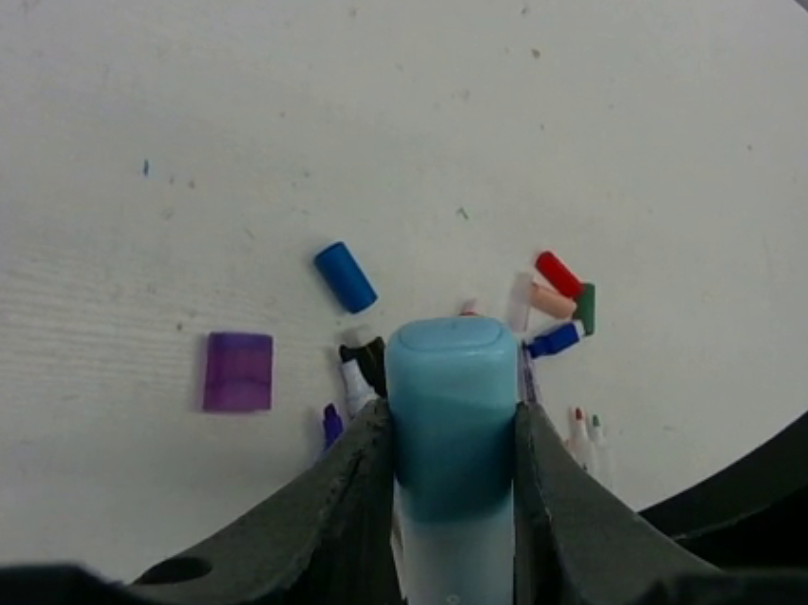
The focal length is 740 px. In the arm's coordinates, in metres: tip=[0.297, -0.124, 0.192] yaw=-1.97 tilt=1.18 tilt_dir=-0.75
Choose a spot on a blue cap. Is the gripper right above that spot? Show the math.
Blue cap: pixel (337, 267)
Where the gripper would land: (174, 433)
Offset right in the image ≈ 0.059 m
Offset up in the image ≈ 0.073 m
Image right, in the arm's axes = (cos(yaw), sin(yaw)) = (cos(-1.97), sin(-1.97)) = (-0.389, -0.921)
Image up, in the arm's axes = (-sin(yaw), cos(yaw)) = (0.921, -0.389)
Move = offset right × image right + offset up × image up = 0.059 × (-0.389, -0.921) + 0.073 × (0.921, -0.389) = (0.044, -0.083) m
New position = tip + move = (0.297, -0.124) + (0.044, -0.083) = (0.341, -0.207) m
Distance to move = √(0.044² + (-0.083)²) = 0.094 m
Lined up (within 0.02 m)? 0.094 ≥ 0.02, so no
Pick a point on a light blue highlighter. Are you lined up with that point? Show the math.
Light blue highlighter: pixel (451, 368)
Where the gripper would land: (174, 433)
Offset right in the image ≈ -0.016 m (as if seen from straight overhead; perspective puts the point's pixel right of the landing spot)
Offset up in the image ≈ 0.006 m
Image right, in the arm's axes = (cos(yaw), sin(yaw)) = (cos(-1.97), sin(-1.97)) = (-0.389, -0.921)
Image up, in the arm's axes = (-sin(yaw), cos(yaw)) = (0.921, -0.389)
Move = offset right × image right + offset up × image up = -0.016 × (-0.389, -0.921) + 0.006 × (0.921, -0.389) = (0.012, 0.012) m
New position = tip + move = (0.297, -0.124) + (0.012, 0.012) = (0.309, -0.112) m
Distance to move = √(0.012² + 0.012²) = 0.017 m
Lined up (within 0.02 m)? 0.017 < 0.02, so yes
